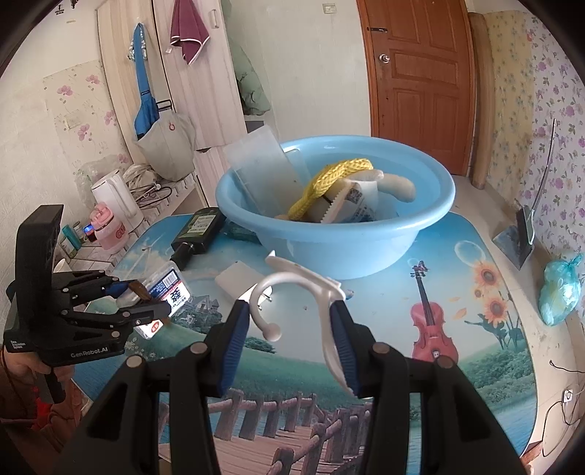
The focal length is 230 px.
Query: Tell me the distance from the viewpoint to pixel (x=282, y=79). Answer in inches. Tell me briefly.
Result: Around 47.0 inches.
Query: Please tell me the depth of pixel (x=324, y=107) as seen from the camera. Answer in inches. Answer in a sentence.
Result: It's about 51.3 inches away.
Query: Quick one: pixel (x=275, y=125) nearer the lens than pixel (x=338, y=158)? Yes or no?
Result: No.
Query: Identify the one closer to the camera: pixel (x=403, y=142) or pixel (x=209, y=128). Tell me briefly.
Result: Pixel (x=209, y=128), it seems.
